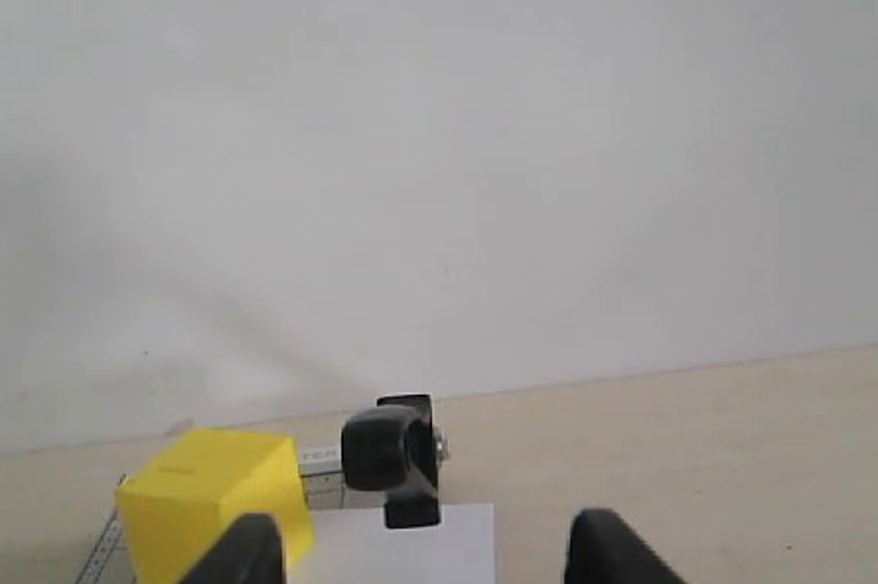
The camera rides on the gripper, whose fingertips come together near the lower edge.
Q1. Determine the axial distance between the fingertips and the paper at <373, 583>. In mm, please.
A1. 286 mm

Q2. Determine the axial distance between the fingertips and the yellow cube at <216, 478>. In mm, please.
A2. 291 mm

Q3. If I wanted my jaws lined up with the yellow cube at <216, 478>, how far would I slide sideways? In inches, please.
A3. 3.7 in left

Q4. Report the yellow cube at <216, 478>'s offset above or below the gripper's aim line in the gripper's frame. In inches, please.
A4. 6.0 in down

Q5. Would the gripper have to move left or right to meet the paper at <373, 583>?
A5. left

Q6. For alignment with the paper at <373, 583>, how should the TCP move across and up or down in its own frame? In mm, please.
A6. 22 mm left, 205 mm down

